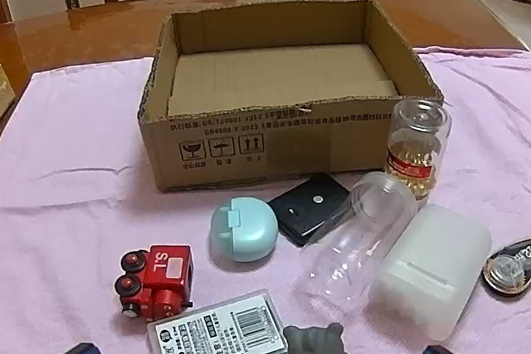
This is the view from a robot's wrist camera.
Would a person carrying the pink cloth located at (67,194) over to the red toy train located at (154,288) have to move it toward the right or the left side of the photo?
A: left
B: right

B: right

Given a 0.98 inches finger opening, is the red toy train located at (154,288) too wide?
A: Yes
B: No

A: Yes

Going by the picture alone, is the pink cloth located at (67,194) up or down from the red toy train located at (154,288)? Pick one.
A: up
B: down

A: up

